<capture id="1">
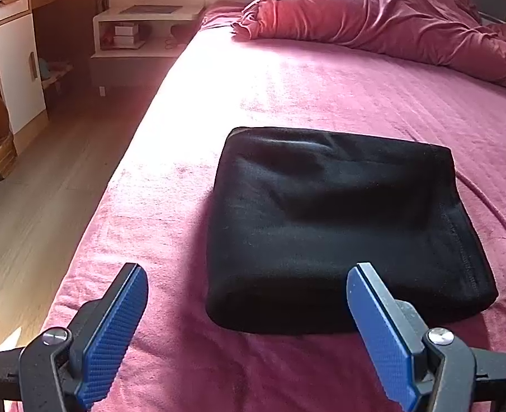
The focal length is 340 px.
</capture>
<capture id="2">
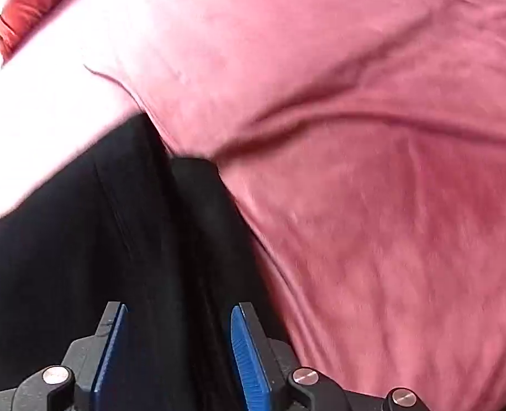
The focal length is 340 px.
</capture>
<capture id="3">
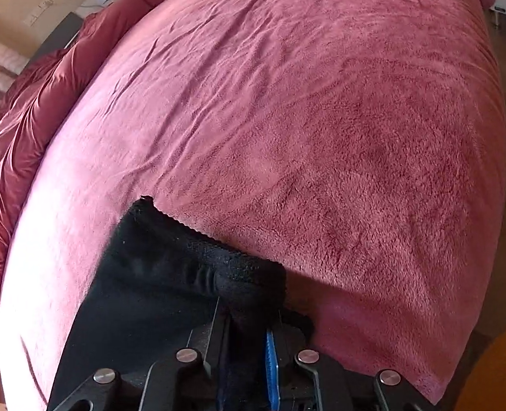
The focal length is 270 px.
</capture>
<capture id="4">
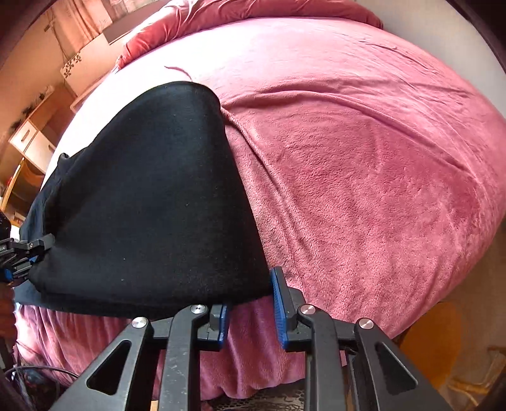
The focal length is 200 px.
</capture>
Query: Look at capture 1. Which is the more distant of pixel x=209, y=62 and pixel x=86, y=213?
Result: Pixel x=86, y=213.
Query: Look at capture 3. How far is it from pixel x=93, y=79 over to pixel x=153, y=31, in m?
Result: 0.41 metres.
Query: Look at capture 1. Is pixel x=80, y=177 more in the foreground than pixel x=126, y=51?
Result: Yes.
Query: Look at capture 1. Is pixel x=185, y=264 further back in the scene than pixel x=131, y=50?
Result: No.
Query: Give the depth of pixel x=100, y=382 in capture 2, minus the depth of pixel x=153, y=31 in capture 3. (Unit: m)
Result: -0.42 metres.
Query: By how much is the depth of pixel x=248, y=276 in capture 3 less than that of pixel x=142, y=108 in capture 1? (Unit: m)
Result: 1.57 metres.
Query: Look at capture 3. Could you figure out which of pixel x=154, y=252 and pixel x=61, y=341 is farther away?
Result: Pixel x=61, y=341.
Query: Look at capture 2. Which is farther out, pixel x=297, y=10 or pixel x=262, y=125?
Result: Pixel x=297, y=10.
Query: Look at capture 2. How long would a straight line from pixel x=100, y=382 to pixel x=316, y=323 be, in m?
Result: 0.12 metres.
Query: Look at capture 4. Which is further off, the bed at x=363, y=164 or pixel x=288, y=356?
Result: The bed at x=363, y=164.
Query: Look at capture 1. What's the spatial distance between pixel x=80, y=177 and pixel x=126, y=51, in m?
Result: 0.77 metres.
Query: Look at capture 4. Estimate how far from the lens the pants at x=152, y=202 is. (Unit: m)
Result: 0.13 metres.
